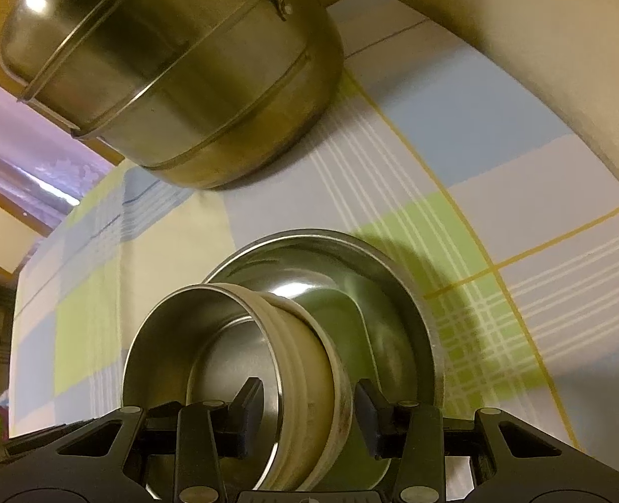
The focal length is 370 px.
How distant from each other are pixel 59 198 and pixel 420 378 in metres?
1.796

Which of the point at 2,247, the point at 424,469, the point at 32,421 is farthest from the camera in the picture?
the point at 2,247

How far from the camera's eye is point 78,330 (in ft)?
1.423

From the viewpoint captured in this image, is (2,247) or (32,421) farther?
(2,247)

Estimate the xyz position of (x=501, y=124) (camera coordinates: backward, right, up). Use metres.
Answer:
(-0.260, 0.151, 0.105)

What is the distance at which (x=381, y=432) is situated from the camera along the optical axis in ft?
0.295

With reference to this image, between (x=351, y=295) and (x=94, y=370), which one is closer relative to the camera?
(x=351, y=295)

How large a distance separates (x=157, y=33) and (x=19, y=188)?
1555 mm

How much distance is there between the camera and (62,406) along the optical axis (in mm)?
390

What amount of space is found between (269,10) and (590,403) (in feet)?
1.119

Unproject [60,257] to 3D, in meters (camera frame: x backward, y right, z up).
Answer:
(-0.554, -0.433, 0.003)

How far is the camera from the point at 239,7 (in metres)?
0.231

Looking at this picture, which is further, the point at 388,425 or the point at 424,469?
the point at 388,425

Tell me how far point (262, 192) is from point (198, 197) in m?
0.094

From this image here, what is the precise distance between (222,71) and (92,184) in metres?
1.583

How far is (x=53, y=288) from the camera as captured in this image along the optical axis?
0.524 meters

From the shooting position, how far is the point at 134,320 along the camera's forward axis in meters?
0.374

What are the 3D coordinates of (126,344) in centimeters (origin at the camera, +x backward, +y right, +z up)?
(-36.7, -20.1, -9.6)

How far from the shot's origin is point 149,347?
17.2 centimetres

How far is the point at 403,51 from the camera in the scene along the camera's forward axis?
1.149 feet

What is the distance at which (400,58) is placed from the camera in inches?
13.68

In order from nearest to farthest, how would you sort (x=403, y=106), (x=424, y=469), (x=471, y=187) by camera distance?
(x=424, y=469)
(x=471, y=187)
(x=403, y=106)

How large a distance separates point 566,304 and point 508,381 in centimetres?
6.0
